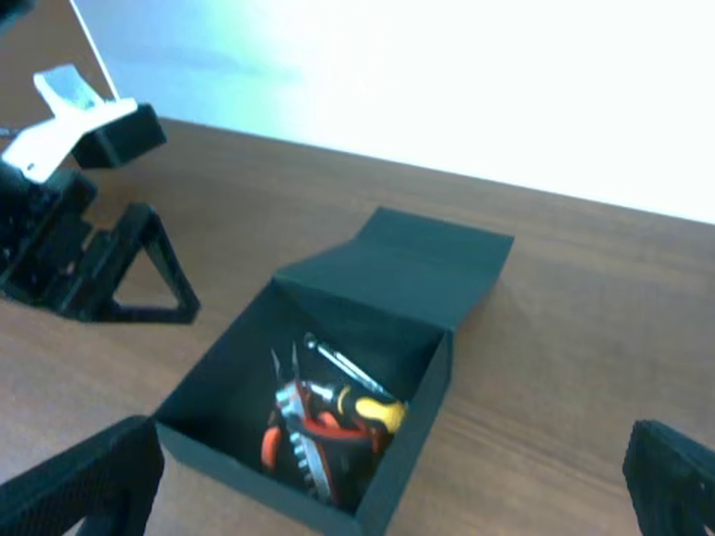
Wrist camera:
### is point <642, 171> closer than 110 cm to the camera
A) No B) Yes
B

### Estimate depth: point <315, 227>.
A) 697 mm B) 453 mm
A

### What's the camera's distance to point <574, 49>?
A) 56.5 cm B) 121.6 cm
A

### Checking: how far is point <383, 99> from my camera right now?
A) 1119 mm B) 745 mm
B

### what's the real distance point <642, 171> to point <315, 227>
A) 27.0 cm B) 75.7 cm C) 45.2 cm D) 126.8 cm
C

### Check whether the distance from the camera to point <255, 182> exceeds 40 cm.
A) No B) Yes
B

